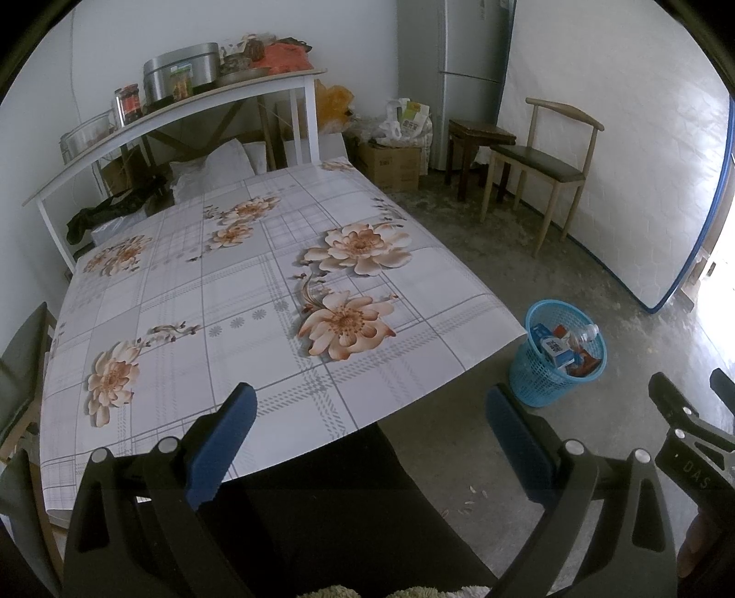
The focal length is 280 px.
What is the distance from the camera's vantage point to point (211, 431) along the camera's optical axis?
0.231 ft

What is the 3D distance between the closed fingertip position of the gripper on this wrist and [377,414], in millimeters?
74

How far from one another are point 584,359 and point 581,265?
776 mm

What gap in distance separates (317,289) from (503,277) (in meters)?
0.898

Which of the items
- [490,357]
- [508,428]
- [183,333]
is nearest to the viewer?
[508,428]

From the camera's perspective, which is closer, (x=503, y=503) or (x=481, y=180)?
(x=503, y=503)

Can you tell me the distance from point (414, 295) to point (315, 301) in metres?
0.095

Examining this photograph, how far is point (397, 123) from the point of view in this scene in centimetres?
128.6

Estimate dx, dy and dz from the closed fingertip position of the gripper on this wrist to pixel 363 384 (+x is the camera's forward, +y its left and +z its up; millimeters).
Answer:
(76, 3, -20)

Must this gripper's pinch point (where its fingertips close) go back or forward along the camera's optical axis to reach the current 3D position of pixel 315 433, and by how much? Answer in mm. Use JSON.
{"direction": "forward", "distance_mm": 52}

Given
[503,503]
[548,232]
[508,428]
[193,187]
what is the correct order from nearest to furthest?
[508,428] < [503,503] < [193,187] < [548,232]

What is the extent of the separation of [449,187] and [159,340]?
5.444 ft

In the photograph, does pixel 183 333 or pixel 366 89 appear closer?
pixel 183 333

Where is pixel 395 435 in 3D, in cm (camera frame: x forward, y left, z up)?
(61.1, -6.6, -28.8)

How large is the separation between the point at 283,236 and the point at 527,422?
35.1 cm

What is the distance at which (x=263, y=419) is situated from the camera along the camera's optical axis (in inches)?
7.33

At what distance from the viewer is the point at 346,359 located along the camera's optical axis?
222mm

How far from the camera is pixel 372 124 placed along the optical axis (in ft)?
4.493

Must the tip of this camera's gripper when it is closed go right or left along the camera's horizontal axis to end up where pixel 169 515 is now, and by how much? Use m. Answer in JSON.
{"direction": "left", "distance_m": 0.042}

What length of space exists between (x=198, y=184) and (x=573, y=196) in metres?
1.766

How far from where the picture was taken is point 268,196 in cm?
45.7

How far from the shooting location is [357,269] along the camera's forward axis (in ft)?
0.985

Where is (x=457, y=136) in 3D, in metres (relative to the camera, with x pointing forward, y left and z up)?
(1.245, -0.477, 0.921)

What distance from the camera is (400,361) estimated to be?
8.67 inches

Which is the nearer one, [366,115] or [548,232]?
[548,232]

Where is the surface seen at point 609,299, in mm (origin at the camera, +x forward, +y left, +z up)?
(892, -1047, 47)

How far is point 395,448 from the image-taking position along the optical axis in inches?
23.16
